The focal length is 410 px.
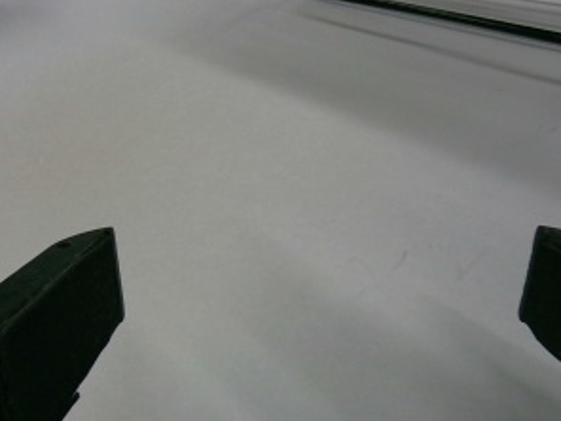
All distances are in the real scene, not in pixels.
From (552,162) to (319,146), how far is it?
0.088m

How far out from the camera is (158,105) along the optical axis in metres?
0.229

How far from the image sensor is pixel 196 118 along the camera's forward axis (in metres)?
0.213

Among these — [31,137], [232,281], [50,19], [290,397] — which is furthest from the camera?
[50,19]

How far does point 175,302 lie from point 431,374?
0.285 ft

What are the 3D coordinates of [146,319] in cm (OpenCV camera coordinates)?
(-4.7, 3.8, 14.5)

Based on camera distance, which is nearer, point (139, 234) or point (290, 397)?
point (290, 397)

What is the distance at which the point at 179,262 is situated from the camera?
0.157 metres

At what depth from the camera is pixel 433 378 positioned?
0.113 metres

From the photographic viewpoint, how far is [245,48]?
24.6 centimetres

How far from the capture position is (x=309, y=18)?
0.825 feet

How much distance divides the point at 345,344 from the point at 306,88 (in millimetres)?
132

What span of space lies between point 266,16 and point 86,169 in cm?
15.0

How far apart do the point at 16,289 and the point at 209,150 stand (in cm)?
13.6

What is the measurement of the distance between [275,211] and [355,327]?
0.185 ft

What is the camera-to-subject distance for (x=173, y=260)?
0.520 ft

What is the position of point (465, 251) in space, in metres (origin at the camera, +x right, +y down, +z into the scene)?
(0.060, 0.013, 0.134)

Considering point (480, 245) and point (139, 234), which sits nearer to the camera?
point (480, 245)

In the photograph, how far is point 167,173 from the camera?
191 millimetres

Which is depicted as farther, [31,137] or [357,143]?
[31,137]

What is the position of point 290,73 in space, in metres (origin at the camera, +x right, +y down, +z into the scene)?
(0.006, -0.073, 0.220)

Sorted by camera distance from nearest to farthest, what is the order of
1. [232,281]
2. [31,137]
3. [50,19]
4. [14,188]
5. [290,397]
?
[290,397], [232,281], [14,188], [31,137], [50,19]

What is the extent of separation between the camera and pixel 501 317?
0.390 ft
